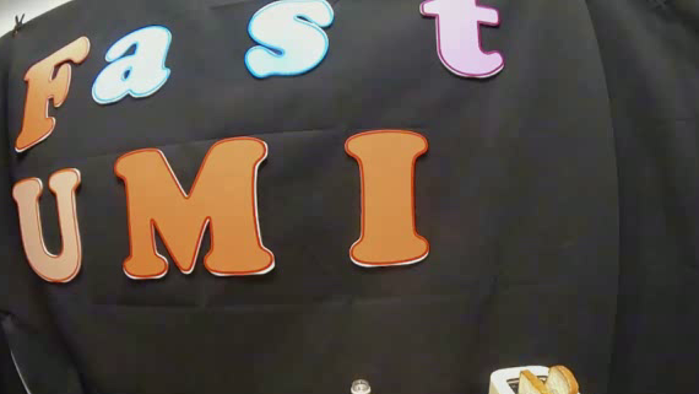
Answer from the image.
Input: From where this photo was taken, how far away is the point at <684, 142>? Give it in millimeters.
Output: 591mm
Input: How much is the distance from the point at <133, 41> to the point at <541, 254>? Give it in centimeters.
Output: 116.6cm
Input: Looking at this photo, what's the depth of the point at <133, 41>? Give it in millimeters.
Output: 810mm
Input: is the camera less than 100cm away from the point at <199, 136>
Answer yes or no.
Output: yes
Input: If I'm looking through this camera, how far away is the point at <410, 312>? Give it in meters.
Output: 0.794m
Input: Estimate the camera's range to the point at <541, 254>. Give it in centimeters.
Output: 80.0cm
